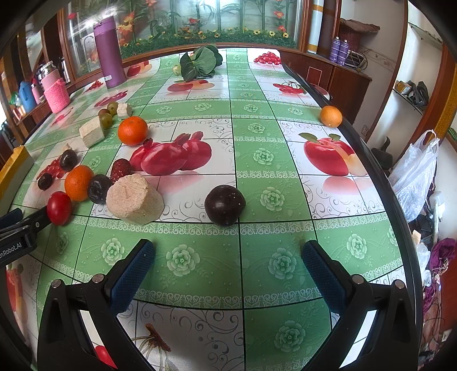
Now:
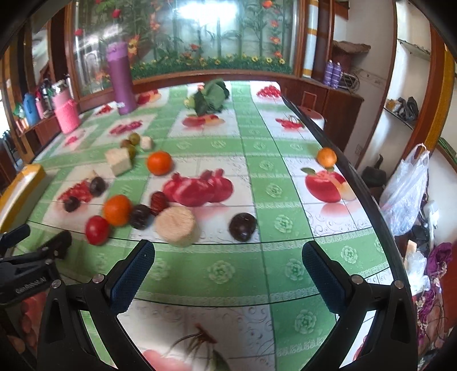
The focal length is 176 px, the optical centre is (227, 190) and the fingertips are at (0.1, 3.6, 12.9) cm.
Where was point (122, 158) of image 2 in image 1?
[94, 128]
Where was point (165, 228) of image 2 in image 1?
[116, 200]
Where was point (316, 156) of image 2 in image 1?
[319, 114]
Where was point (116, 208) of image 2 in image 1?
[74, 181]
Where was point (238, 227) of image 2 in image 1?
[212, 202]
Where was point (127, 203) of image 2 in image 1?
[87, 175]
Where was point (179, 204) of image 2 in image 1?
[146, 173]
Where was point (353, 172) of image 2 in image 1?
[363, 144]
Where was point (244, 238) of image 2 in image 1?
[218, 216]
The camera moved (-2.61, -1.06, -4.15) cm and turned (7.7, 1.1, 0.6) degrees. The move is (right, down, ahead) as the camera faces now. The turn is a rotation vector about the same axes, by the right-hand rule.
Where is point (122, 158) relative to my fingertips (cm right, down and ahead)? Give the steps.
In image 1: (94, 128)
Lens distortion: too large to triangulate
Depth: about 21.2 cm
Right of the camera: about -14.7 cm
Down from the camera: about -4.4 cm
From the fingertips = (right, down, depth) - fingertips = (-14.7, -4.4, 21.2) - (0.1, 3.6, 12.9) = (-14.8, -8.0, 8.3) cm
Between the fingers? no
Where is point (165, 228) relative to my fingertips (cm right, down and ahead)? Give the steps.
In image 1: (116, 200)
Lens distortion: too large to triangulate
Depth: about 14.2 cm
Right of the camera: about -5.3 cm
Down from the camera: about 3.2 cm
From the fingertips = (right, down, depth) - fingertips = (-5.3, 3.2, 14.2) - (0.1, 3.6, 12.9) = (-5.4, -0.4, 1.3) cm
Between the fingers? no
